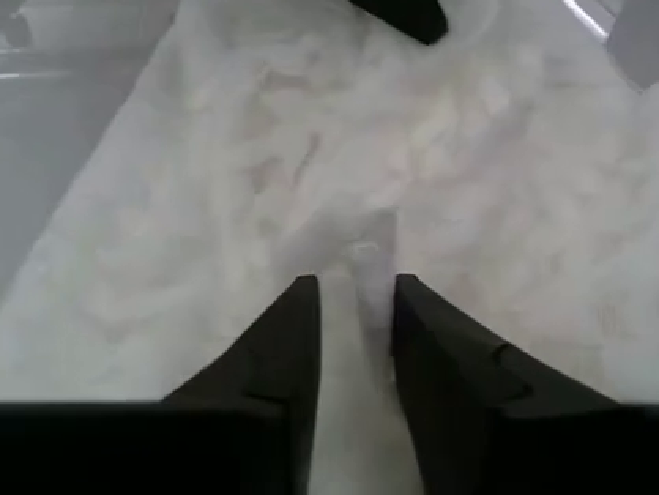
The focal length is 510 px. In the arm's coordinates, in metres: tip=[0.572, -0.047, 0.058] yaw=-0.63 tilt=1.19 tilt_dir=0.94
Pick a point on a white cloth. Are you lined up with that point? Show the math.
White cloth: at (331, 150)
Spot straight below the gripper: (345, 367)
Gap right in the image ≈ -0.001 m
Gap up in the image ≈ 0.079 m
Image right, in the arm's axes = (cos(yaw), sin(yaw)) = (cos(-0.63), sin(-0.63)) = (0.808, -0.589)
Image up, in the arm's axes = (-sin(yaw), cos(yaw)) = (0.589, 0.808)
Move = gap right × image right + gap up × image up = -0.001 × (0.808, -0.589) + 0.079 × (0.589, 0.808) = (0.046, 0.064) m
Goal = tip + move = (0.572, -0.047) + (0.046, 0.064) = (0.618, 0.017) m
Length of the move = √(0.046² + 0.064²) = 0.079 m
Lined up (within 0.02 m)? 0.079 ≥ 0.02, so no
